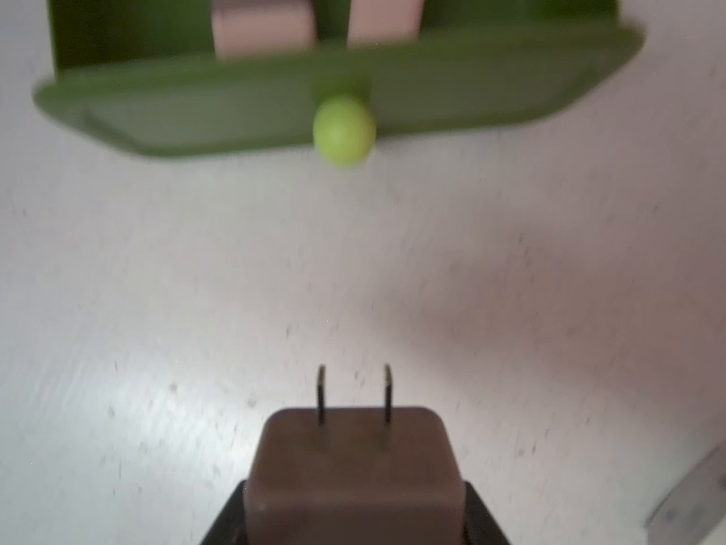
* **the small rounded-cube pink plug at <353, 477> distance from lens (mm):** 68
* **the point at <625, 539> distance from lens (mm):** 180
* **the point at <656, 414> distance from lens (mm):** 181
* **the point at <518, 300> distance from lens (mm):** 182
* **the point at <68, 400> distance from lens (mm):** 180
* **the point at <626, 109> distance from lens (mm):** 185
